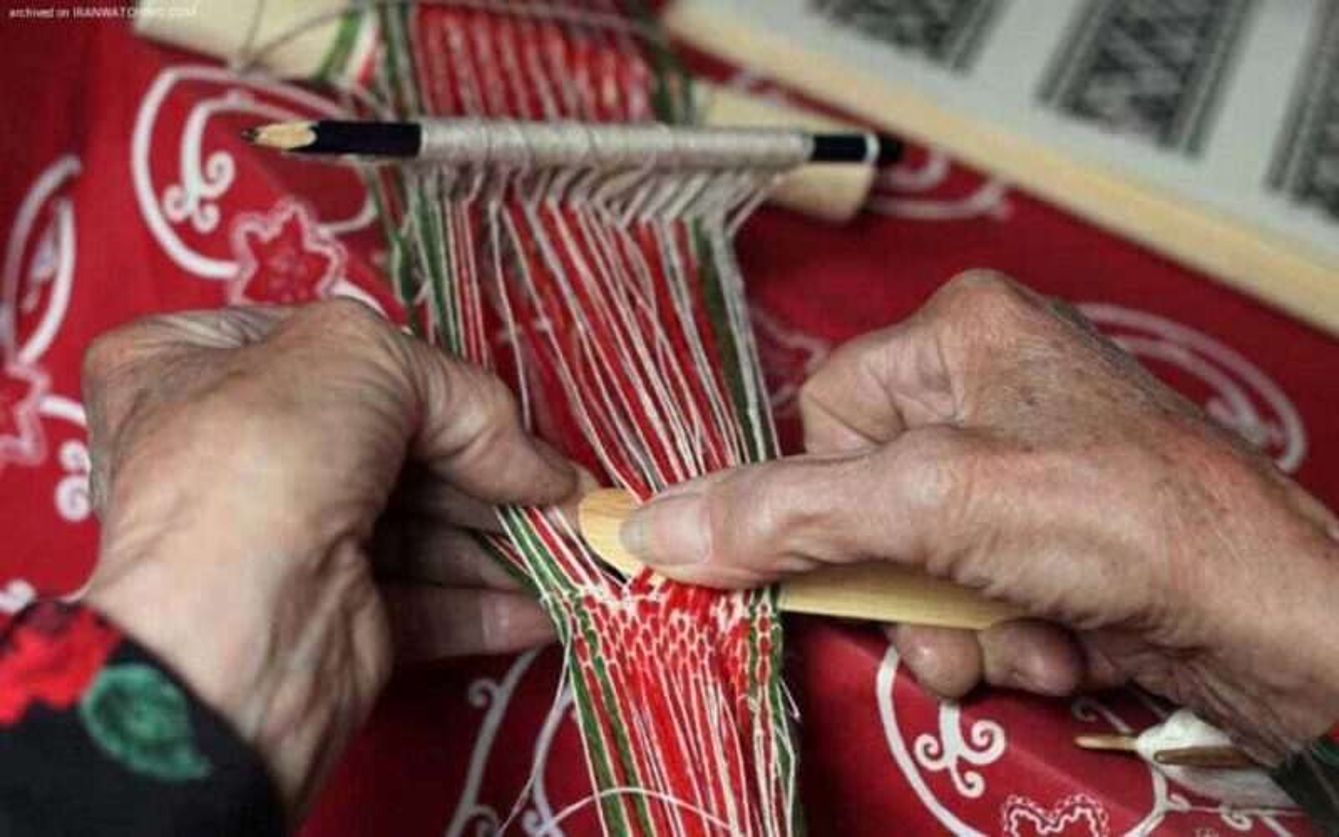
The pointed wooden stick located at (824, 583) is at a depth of 52.4 centimeters.
